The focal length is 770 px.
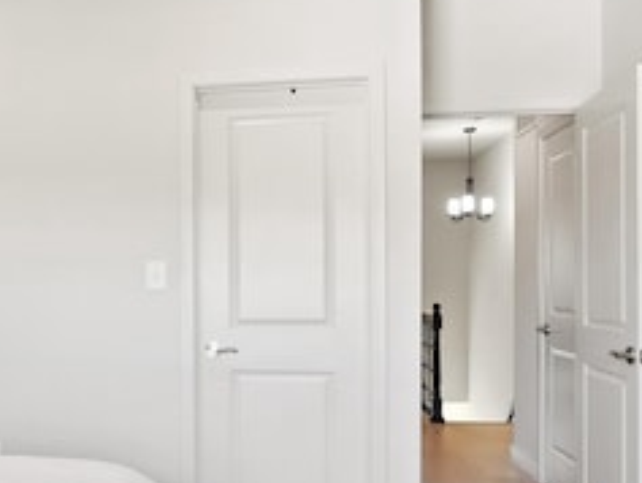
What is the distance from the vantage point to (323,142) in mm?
3385

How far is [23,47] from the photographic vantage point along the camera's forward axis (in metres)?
3.27

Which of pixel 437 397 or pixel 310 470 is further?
pixel 437 397

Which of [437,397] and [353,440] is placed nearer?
[353,440]

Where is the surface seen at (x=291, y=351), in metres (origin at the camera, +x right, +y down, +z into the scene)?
(-0.15, 0.47, 3.34)

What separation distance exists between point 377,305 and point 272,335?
0.45 m

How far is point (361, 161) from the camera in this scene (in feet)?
11.1

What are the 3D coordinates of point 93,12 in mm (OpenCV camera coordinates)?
(-999, -1001, 3286)

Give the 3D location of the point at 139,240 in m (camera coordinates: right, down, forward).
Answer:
(-0.79, -0.01, 3.25)

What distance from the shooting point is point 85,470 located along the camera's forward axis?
5.77ft

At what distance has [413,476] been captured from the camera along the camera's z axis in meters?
3.25

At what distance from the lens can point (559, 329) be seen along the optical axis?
4619 mm

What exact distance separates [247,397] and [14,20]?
1.95 metres

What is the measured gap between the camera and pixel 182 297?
3238 millimetres

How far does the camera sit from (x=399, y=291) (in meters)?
3.28

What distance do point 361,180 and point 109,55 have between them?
120cm

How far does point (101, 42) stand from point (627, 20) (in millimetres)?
2322

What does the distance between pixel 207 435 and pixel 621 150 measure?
2.05m

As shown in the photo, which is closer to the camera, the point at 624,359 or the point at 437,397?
the point at 624,359

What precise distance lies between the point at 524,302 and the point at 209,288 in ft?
8.78

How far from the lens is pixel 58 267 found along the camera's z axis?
3229mm
